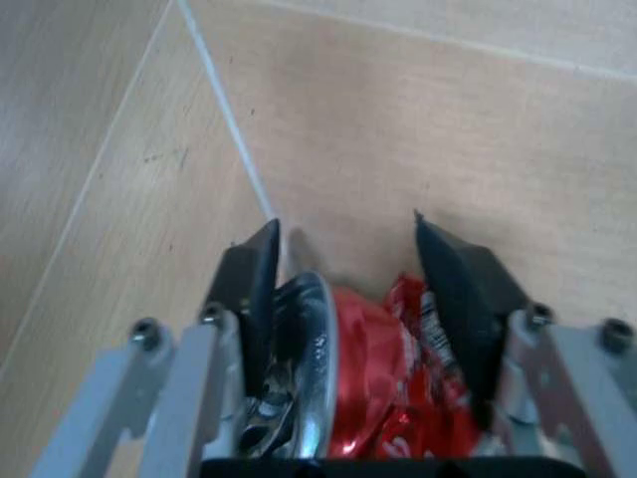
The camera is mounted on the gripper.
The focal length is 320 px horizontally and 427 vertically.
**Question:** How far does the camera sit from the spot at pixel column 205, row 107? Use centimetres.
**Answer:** 16.4 centimetres.

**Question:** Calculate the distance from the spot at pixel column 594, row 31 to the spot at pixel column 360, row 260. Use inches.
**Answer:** 5.7 inches.

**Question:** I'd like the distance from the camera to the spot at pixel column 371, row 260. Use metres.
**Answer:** 0.136 metres.

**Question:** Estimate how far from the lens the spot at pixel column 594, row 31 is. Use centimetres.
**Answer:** 15.5 centimetres.

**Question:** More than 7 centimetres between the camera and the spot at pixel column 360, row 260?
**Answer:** Yes.

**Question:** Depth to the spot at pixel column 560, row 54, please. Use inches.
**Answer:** 6.0 inches.

